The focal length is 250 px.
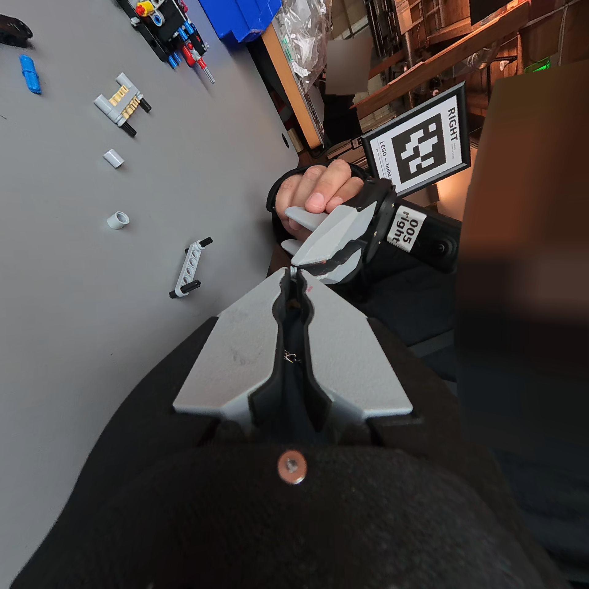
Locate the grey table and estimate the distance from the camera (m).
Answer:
(79,318), 0.111 m

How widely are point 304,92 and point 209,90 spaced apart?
19.68 inches

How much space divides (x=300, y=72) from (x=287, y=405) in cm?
78.9

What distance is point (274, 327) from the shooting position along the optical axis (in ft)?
0.296

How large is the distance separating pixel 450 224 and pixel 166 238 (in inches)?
9.17

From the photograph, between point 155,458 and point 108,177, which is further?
point 108,177

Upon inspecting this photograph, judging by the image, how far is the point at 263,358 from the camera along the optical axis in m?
0.078

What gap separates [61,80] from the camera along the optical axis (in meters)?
0.139

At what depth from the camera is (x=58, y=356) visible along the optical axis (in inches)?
3.96

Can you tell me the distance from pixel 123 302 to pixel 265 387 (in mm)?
105

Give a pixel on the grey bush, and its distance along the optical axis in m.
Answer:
(118, 220), 0.134 m

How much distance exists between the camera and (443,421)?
0.202ft

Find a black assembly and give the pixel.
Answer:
(165, 28)

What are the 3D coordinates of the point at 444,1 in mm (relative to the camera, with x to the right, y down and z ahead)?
(2639, -5167, 4352)

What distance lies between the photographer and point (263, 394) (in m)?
0.069

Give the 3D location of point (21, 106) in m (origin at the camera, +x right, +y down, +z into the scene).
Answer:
(-0.129, -0.089, 0.117)

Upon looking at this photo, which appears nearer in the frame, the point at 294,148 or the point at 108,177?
the point at 108,177

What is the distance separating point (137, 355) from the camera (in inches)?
5.08

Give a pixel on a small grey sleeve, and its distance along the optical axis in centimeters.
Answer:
[113, 158], 14.7 centimeters

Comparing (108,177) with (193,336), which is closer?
(193,336)

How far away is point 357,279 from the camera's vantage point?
1.520 ft
